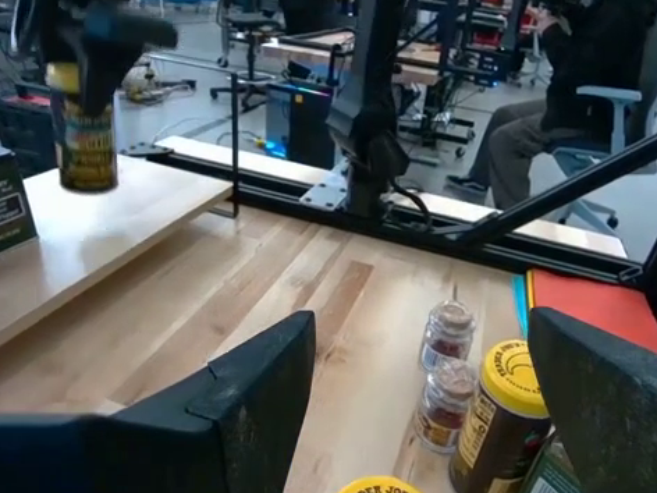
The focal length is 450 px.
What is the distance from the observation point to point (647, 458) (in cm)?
6.0

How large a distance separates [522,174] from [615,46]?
2.128ft

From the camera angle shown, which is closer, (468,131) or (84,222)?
(84,222)

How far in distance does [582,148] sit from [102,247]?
6.587 feet

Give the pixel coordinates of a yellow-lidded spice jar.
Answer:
(82, 128)

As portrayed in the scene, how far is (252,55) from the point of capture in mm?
3395

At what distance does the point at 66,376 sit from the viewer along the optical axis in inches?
14.27

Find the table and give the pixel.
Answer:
(290,305)

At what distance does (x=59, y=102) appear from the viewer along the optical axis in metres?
0.405

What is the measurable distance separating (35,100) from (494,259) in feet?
7.911

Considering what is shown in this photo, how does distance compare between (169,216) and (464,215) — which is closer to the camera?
(169,216)

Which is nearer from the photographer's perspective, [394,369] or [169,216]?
[394,369]

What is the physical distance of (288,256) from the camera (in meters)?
0.529

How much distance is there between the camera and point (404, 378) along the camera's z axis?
0.379 m

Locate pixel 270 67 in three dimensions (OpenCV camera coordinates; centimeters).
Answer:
(-43.3, -137.2, 352.1)

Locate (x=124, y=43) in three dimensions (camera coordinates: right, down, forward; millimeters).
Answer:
(-146, -147, 342)

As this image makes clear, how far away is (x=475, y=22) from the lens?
9.355 ft

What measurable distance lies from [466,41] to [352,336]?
291.1 centimetres

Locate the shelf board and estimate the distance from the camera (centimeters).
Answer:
(137,224), 47.8 centimeters

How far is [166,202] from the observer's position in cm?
52.4
